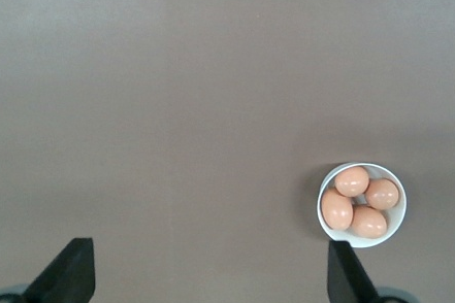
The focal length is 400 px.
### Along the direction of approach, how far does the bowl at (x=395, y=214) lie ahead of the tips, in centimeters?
about 35.8 centimeters

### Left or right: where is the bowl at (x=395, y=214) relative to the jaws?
right

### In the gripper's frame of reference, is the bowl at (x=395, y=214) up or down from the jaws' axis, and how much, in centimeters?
13.3 centimeters down

